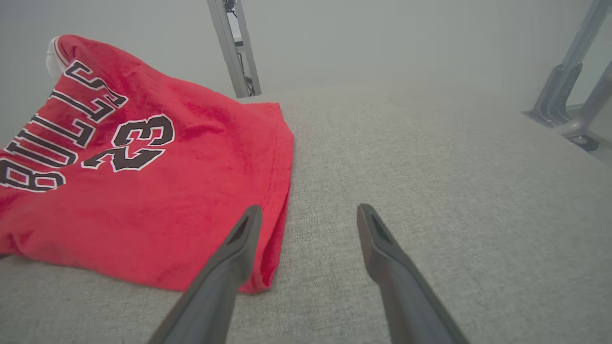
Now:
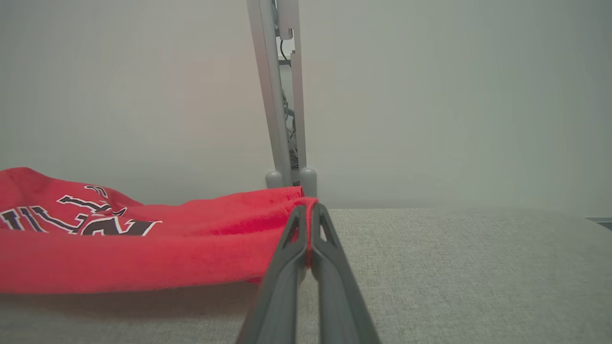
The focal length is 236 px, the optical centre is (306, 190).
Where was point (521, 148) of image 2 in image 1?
[397, 65]
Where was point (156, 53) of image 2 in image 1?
[117, 21]
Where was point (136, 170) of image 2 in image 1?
hidden
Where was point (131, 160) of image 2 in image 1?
hidden
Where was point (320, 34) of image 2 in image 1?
out of view
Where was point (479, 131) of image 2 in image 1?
[366, 56]
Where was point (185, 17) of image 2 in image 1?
out of view
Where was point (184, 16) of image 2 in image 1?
out of view
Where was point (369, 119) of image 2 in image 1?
[287, 56]
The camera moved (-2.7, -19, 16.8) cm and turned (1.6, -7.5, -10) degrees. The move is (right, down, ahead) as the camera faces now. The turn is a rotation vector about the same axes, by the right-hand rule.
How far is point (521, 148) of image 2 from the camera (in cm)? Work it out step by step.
Same point in image 1: (397, 65)
Lens distortion: too large to triangulate
Estimated depth ≈ 44.0 cm
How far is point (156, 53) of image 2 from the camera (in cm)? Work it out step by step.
Same point in image 1: (117, 21)
Lens distortion: too large to triangulate
Estimated depth ≈ 38.4 cm
